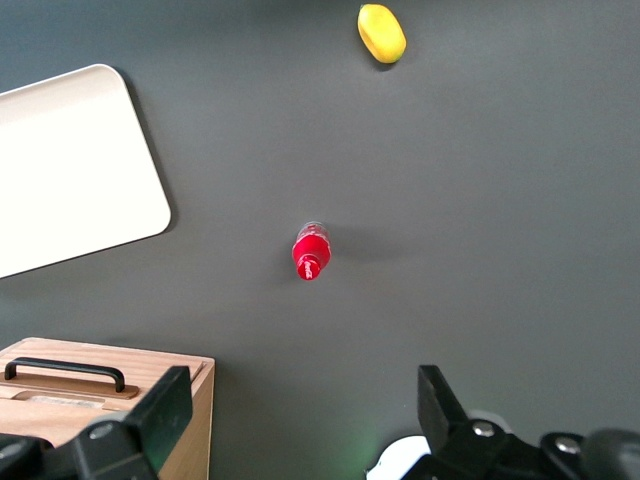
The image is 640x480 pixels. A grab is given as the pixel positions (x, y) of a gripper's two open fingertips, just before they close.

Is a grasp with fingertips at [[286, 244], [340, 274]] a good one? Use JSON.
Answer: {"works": true}

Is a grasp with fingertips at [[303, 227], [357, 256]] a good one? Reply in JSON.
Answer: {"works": false, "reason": "misses"}

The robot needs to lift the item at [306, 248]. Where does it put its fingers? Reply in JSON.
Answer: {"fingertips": [[287, 260], [334, 254]]}

